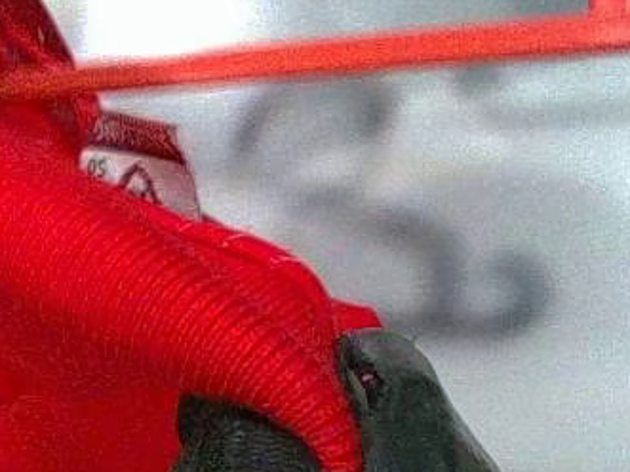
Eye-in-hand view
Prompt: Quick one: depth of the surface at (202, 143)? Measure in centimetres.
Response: approx. 25.9 cm

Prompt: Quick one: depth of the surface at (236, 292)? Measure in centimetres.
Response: approx. 7.0 cm

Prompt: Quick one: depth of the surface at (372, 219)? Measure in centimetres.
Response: approx. 23.8 cm

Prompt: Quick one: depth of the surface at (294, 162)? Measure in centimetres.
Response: approx. 24.9 cm

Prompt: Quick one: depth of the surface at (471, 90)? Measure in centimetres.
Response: approx. 24.2 cm

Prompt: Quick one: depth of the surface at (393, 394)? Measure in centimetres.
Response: approx. 7.0 cm

